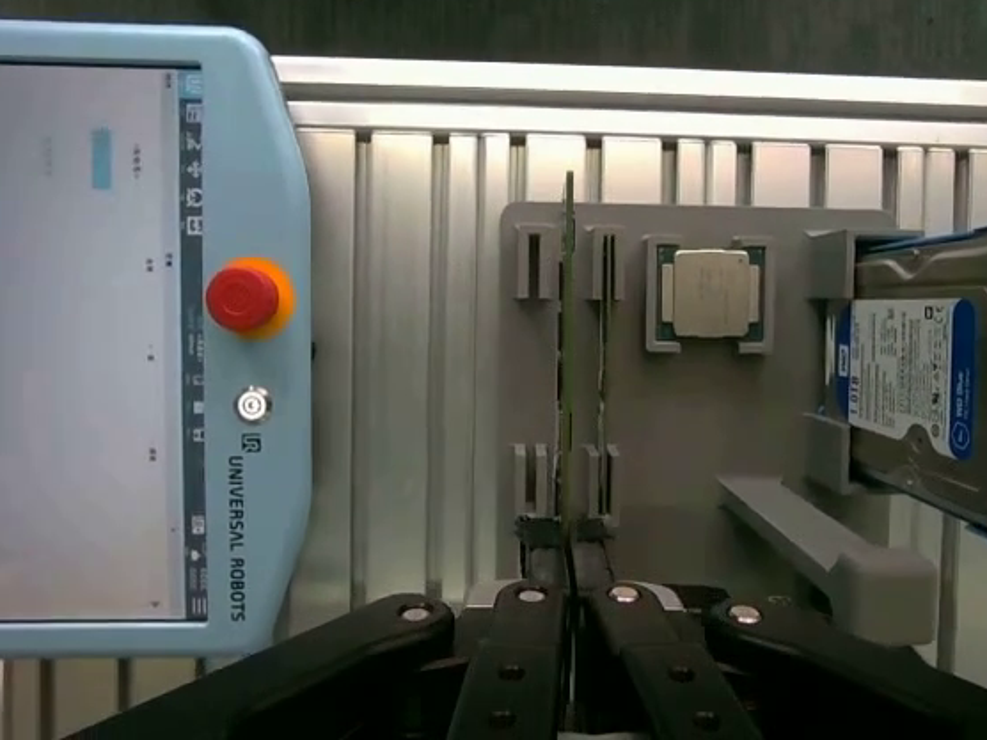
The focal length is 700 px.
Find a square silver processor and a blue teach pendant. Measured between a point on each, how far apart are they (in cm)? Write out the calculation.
Square silver processor: at (707, 293), depth ≈ 34.8 cm
Blue teach pendant: at (128, 334), depth ≈ 32.5 cm
Difference in the image plane ≈ 27.7 cm
Depth difference = 34.8 - 32.5 = 2.3 cm
Straight-line distance = √(difference in the image plane² + depth difference²) = √(27.7² + 2.3²) = 27.8 cm
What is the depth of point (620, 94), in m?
0.37
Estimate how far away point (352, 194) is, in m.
0.36
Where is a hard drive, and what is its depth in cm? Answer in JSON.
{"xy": [943, 384], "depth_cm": 26.4}
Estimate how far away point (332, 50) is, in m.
1.19
